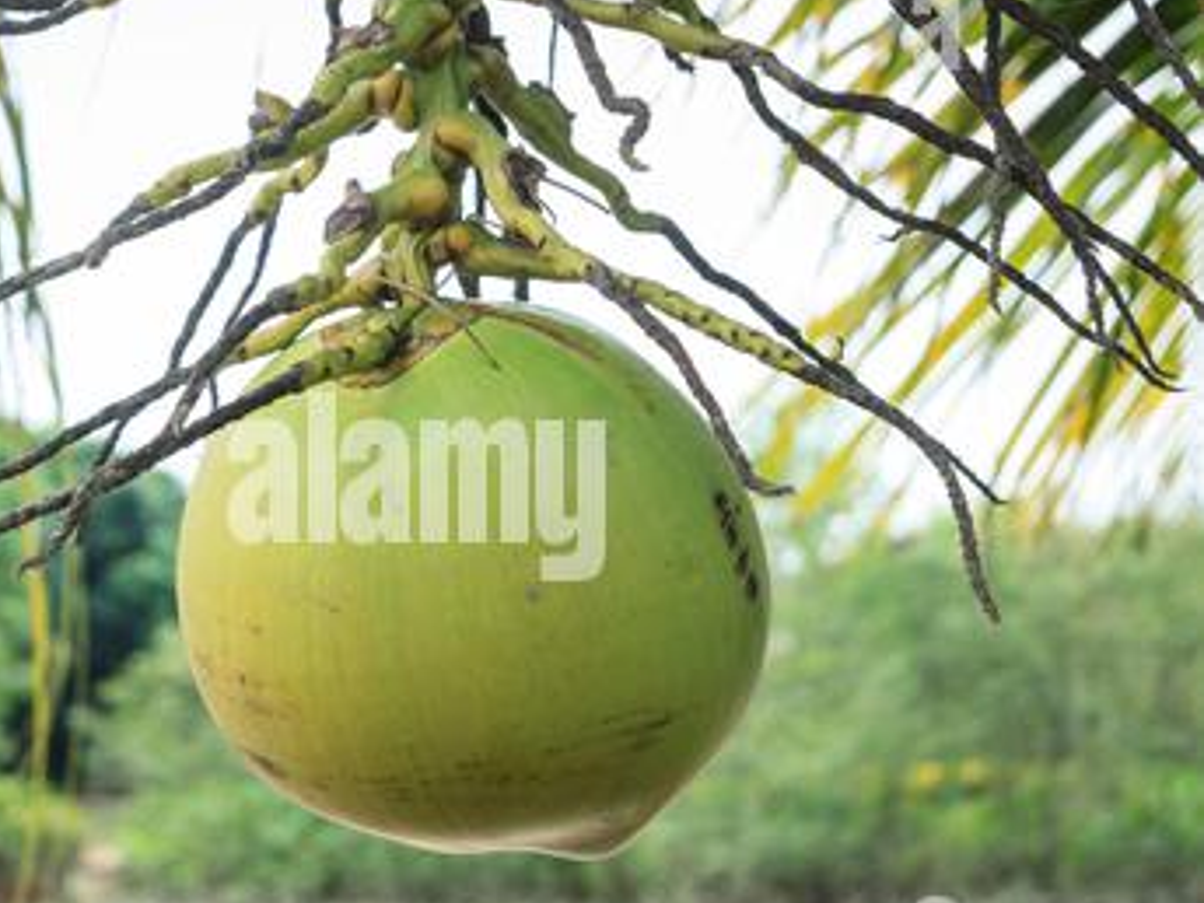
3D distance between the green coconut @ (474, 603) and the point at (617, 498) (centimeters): 5.8
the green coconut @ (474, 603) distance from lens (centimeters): 109.9
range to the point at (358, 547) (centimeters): 110.1
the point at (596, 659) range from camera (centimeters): 110.7
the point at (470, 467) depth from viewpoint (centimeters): 110.3
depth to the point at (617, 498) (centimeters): 110.9
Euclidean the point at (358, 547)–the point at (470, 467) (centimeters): 4.4
